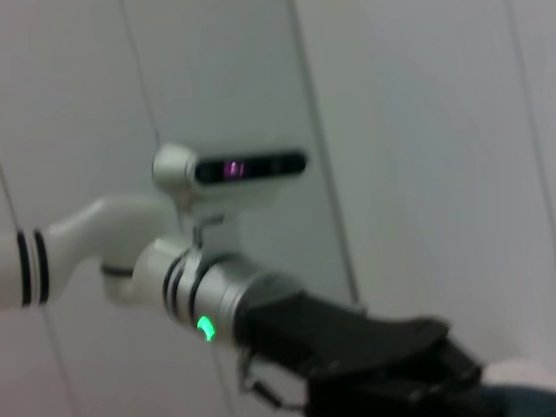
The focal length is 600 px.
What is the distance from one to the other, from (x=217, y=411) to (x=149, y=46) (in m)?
0.78

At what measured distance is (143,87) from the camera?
1095mm

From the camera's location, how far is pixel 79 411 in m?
1.27

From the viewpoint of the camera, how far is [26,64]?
1.05m

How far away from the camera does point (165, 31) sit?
3.561ft

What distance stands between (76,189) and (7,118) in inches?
6.65

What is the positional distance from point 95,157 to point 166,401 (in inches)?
21.71

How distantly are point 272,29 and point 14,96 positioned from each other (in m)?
0.48

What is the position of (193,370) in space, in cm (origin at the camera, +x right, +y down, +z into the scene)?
(-18.0, 34.8, 128.4)

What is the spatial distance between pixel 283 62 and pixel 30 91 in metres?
0.46

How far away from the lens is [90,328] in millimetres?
1226

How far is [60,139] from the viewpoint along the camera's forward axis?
1083 millimetres

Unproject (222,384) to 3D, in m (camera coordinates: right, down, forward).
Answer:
(-0.120, 0.383, 1.303)

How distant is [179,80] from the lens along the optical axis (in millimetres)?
1104

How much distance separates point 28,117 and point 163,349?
0.54 metres

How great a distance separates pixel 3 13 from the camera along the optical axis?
3.383ft

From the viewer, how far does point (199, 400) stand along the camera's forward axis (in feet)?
4.28

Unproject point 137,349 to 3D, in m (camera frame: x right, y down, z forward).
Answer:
(-0.294, 0.294, 1.253)
